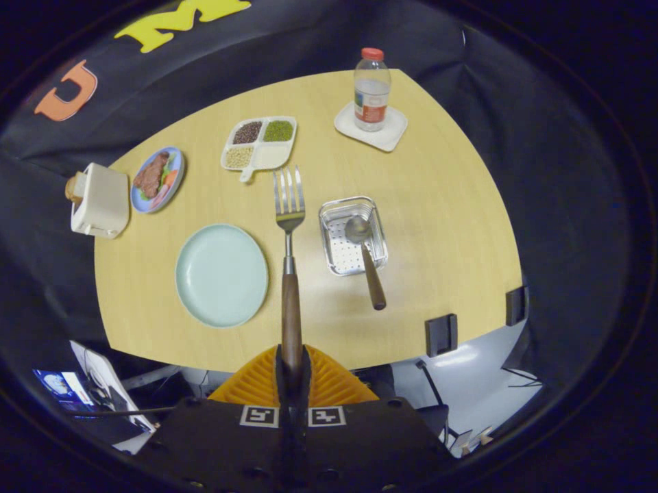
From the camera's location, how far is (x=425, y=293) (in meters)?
0.336

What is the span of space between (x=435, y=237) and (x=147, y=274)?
2.086 feet

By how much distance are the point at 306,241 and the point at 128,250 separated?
1.684 ft

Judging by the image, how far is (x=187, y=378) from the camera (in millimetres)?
1121

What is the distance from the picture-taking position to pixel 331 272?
1.177 feet

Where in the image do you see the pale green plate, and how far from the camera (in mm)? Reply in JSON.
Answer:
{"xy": [221, 274], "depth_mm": 372}

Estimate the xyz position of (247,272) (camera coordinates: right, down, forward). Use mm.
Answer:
(-143, 52, 368)

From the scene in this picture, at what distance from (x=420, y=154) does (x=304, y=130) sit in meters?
0.250

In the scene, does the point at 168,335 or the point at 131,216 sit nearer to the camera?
the point at 168,335

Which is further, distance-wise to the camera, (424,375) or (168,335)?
(424,375)

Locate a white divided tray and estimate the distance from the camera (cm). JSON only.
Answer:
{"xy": [258, 142], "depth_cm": 40.4}

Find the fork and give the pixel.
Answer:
[290,261]

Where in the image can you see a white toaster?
(99, 200)

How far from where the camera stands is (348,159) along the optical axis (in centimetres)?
39.2

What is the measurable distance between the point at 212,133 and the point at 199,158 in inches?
3.81

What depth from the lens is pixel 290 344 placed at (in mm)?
120

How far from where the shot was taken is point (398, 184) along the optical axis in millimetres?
373

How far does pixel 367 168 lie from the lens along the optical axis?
15.16 inches

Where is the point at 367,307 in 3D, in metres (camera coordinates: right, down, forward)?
(0.065, 0.113, 0.343)

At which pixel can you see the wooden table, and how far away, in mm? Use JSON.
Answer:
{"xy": [445, 226], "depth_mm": 351}

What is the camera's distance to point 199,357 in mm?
353

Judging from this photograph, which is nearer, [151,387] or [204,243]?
[204,243]

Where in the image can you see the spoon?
[367, 257]
